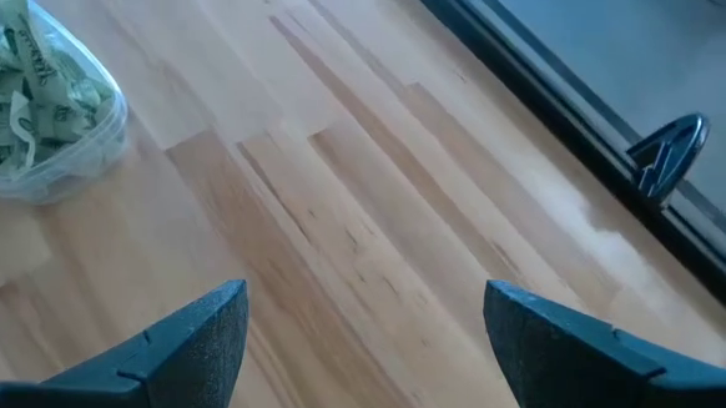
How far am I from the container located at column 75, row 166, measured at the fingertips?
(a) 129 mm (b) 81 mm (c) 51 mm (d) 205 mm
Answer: (d) 205 mm
